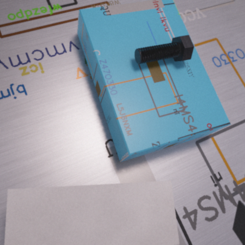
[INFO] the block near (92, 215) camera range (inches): 4.6
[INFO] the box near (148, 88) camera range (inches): 6.3
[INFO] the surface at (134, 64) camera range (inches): 6.5
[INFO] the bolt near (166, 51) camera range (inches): 6.2
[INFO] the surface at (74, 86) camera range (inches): 7.0
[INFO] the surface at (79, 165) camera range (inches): 6.4
